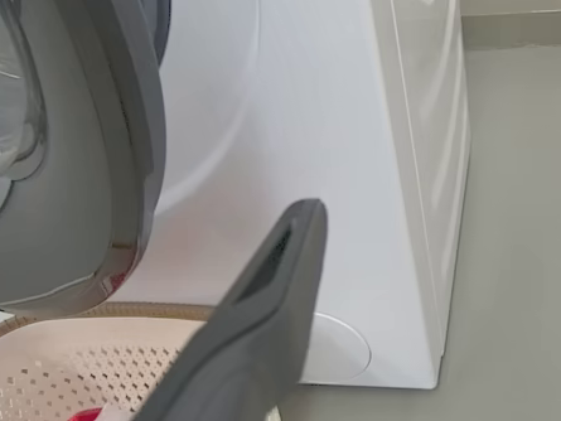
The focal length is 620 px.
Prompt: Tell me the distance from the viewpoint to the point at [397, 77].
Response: Approx. 42.2 centimetres

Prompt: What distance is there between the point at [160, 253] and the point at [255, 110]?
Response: Approx. 18.2 centimetres

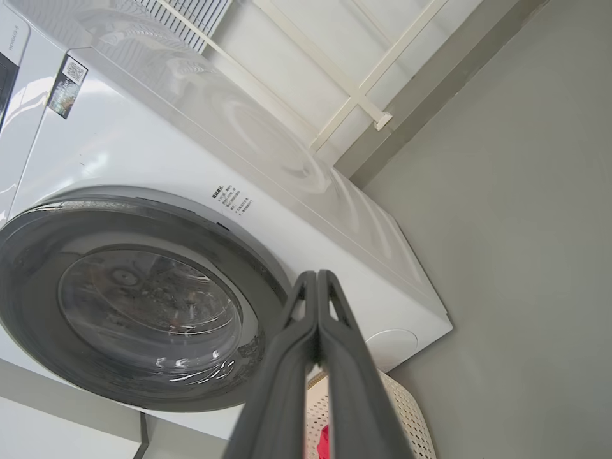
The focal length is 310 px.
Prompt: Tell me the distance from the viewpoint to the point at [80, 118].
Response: Approx. 37.2 centimetres

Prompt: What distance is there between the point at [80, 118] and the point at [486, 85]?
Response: Approx. 118.6 centimetres

